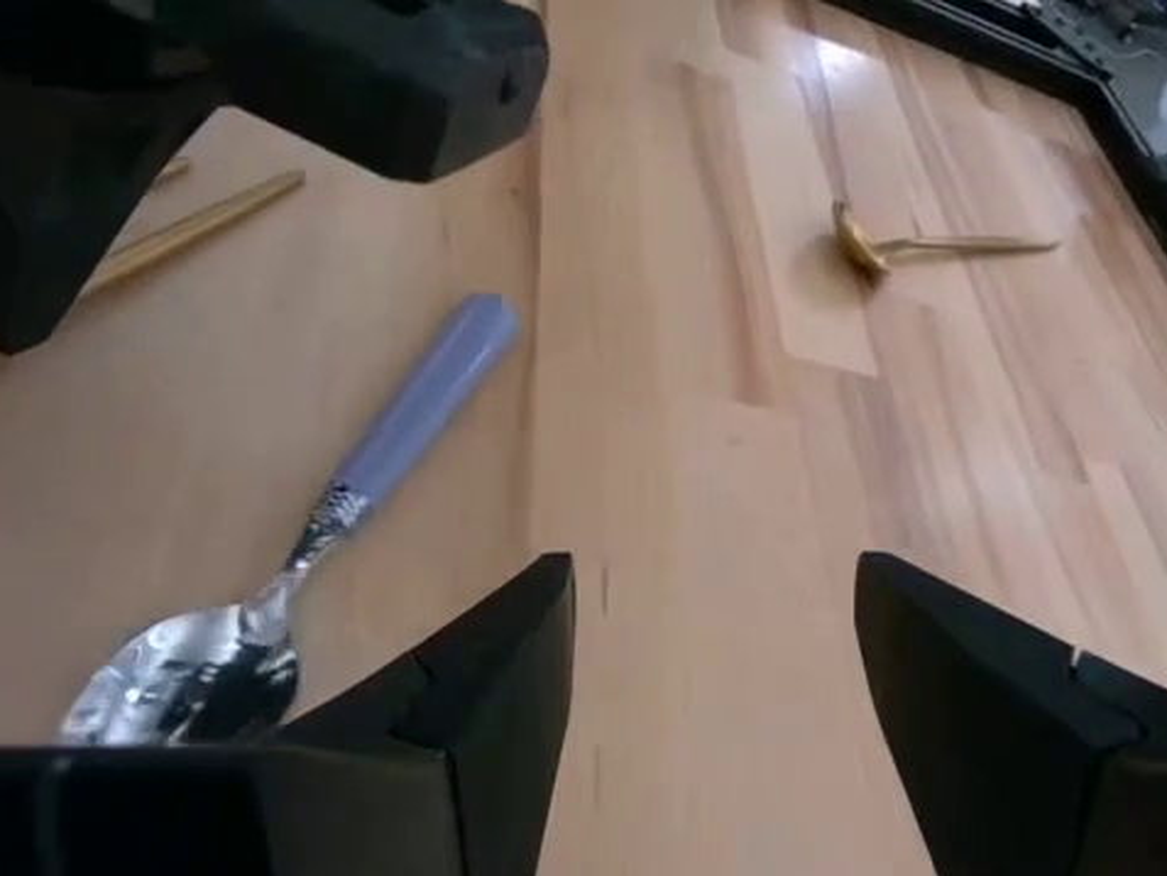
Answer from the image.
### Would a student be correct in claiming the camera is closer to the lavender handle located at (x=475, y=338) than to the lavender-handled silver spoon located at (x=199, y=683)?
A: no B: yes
A: no

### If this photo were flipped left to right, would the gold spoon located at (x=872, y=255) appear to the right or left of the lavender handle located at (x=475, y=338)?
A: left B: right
A: left

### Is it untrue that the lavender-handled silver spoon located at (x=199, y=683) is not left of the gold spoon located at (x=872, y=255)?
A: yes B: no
A: yes

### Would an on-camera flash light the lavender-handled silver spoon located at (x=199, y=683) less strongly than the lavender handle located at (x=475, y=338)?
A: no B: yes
A: no

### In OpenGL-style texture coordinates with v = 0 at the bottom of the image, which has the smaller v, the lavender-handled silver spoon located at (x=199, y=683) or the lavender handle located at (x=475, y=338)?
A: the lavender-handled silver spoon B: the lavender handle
A: the lavender-handled silver spoon

